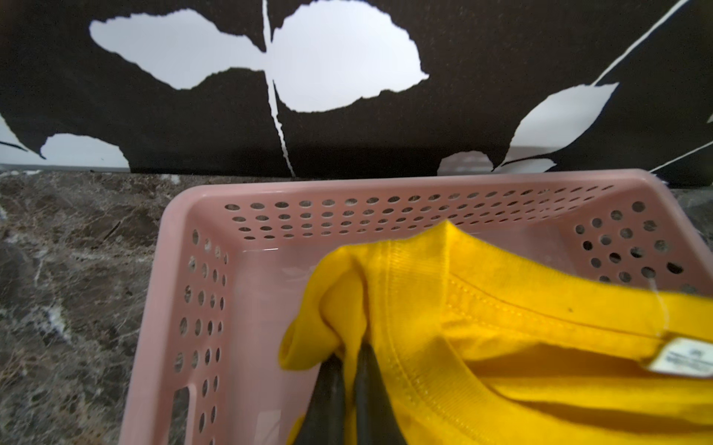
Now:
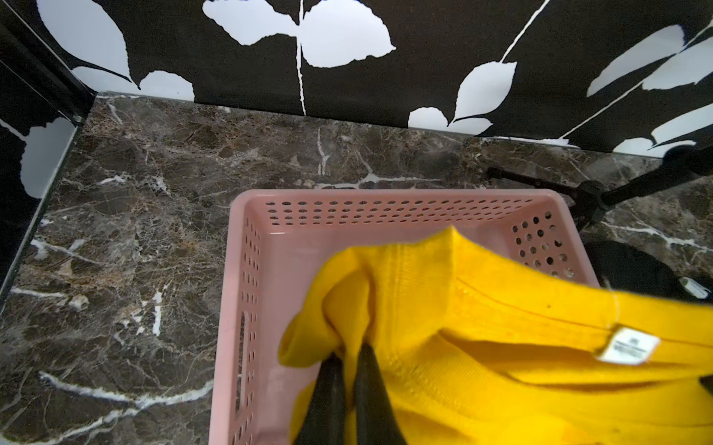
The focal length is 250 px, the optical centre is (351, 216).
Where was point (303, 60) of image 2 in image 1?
[280, 104]
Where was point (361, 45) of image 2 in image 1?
[372, 76]
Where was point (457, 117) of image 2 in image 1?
[507, 160]
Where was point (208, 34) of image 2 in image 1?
[116, 77]
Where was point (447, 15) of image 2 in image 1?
[523, 16]
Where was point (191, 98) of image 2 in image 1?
[124, 164]
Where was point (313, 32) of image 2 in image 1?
[292, 60]
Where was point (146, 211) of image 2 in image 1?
[23, 378]
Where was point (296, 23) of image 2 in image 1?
[261, 49]
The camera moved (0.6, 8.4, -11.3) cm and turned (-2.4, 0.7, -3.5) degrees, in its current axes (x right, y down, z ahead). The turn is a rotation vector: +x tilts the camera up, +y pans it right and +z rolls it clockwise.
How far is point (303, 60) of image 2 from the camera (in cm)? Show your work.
In image 1: (280, 104)
Lens distortion: small, but non-square pixels can throw off triangulation
Depth by eye ~ 29.5 cm
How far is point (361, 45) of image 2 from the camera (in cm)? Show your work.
In image 1: (372, 76)
Lens distortion: small, but non-square pixels can throw off triangulation
Depth by eye ~ 27.9 cm
